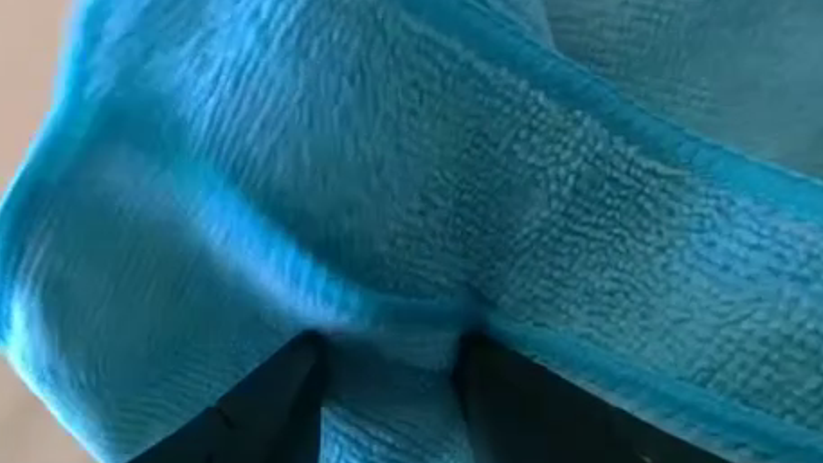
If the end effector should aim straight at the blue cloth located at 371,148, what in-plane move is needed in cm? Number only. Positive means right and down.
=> (-0.6, -4.0)
